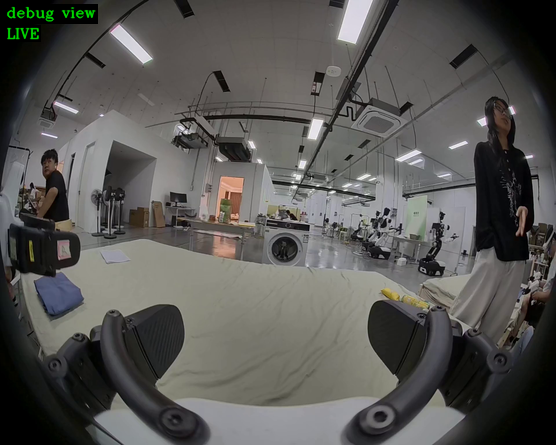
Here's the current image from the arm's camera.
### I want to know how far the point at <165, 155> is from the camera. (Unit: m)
The depth is 4.6 meters.

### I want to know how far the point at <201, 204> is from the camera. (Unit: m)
Depth: 6.3 meters.

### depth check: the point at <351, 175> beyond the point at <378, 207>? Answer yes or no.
yes

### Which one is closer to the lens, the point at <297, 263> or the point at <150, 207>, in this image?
Going with the point at <297, 263>.

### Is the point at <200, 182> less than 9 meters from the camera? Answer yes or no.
yes

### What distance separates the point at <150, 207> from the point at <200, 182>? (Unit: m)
~2.4 meters

